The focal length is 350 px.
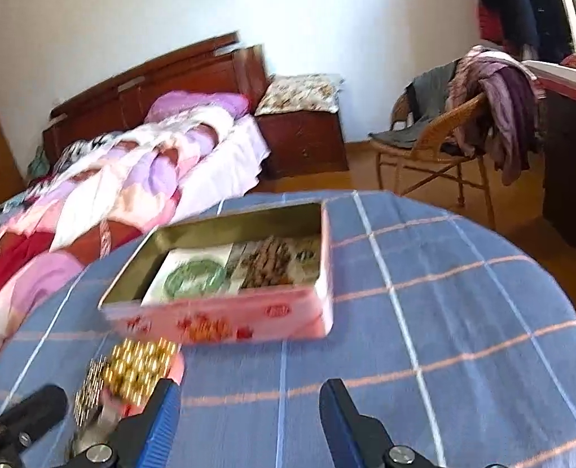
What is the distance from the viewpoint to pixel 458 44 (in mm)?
1974

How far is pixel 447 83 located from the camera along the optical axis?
49.97 inches

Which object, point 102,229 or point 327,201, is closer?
point 327,201

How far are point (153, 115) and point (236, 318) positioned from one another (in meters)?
2.168

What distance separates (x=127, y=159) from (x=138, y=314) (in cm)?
93.6

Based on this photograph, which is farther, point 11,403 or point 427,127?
point 427,127

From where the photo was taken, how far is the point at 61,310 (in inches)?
13.50

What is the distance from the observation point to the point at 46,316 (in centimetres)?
33.9

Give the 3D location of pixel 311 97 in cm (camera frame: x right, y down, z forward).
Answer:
(15.8, -83.5, 200.3)

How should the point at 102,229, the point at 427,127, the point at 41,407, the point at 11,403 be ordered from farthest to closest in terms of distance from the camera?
the point at 427,127
the point at 102,229
the point at 11,403
the point at 41,407

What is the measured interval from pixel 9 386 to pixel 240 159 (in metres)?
1.568

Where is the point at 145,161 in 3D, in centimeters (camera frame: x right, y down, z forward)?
(-44.1, -24.4, 102.0)

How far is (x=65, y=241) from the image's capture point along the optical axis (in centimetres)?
80.6

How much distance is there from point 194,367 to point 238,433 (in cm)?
7.4

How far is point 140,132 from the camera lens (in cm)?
182.5

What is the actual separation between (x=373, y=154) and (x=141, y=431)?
8.226 feet

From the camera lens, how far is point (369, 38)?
2076mm

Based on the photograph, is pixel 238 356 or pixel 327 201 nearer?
pixel 238 356

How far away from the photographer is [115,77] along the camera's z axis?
7.448 ft

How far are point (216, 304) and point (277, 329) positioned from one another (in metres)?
0.049

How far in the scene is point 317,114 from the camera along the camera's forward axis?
2041 millimetres

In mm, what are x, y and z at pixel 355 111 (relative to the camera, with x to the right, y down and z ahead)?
(487, -880, 2345)

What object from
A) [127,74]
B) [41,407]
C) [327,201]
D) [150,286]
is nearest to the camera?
[41,407]
